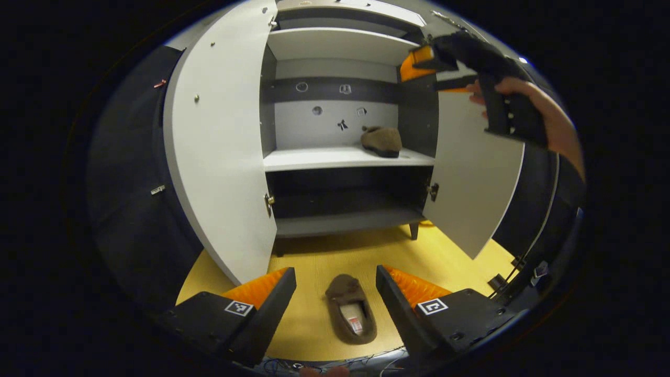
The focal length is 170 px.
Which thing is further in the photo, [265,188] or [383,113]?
[383,113]

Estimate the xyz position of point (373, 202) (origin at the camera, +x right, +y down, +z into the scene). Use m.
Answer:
(0.138, 0.048, 0.564)

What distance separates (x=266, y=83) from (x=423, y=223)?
0.80 metres

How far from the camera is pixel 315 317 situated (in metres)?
0.28

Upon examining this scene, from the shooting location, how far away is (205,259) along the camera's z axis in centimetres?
43.0

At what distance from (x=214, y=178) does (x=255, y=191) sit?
0.458 feet

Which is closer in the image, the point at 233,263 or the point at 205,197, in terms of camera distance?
the point at 205,197

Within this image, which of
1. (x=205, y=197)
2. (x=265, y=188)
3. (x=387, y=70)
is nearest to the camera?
(x=205, y=197)

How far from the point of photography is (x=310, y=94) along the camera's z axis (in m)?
0.53

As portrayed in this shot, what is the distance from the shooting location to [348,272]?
41.8cm

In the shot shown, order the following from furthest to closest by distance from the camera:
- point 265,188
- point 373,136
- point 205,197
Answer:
1. point 373,136
2. point 265,188
3. point 205,197

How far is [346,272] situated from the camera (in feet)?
1.37

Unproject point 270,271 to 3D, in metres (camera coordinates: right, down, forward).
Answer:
(-0.184, 0.268, 0.412)

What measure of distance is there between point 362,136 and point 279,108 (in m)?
0.34

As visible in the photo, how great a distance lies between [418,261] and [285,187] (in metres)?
0.57

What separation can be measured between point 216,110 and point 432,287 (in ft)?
0.97

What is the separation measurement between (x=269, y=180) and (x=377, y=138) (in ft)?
1.04

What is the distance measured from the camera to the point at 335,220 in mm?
475

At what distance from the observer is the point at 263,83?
344 millimetres

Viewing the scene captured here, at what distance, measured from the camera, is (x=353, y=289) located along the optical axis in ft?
1.04

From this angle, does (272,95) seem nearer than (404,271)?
No

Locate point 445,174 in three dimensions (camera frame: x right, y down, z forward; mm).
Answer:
(293, -50, 369)

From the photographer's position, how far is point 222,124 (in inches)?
6.64
